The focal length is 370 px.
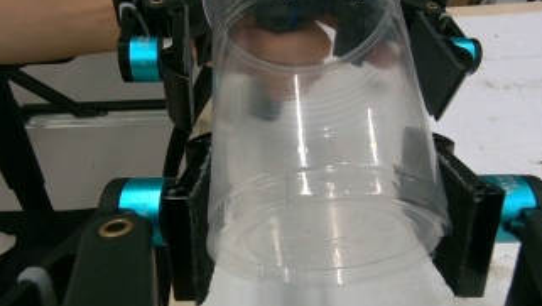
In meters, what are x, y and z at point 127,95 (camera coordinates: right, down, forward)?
(-0.543, -0.218, 1.388)

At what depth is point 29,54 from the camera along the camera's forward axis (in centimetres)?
30.7

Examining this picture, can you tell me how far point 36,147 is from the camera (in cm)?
120.4

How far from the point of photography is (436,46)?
138 millimetres

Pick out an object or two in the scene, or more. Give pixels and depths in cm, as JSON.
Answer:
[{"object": "cup", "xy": [316, 159], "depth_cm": 7.5}]

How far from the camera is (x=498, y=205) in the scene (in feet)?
0.249

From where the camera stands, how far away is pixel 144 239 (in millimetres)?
67

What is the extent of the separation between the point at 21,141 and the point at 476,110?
1.714 ft

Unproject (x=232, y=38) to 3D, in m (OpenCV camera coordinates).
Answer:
(-0.010, -0.030, 0.093)

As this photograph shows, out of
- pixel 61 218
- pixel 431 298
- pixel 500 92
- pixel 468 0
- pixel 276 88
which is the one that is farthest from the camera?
pixel 468 0

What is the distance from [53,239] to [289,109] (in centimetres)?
48.8

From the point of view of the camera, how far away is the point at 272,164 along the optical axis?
7.6 cm

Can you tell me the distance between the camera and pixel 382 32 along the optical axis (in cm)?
8.8

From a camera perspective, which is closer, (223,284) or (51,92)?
(223,284)

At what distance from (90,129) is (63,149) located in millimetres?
114

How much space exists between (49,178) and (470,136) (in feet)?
3.725

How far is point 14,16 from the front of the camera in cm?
28.4

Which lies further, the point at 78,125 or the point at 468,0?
the point at 468,0
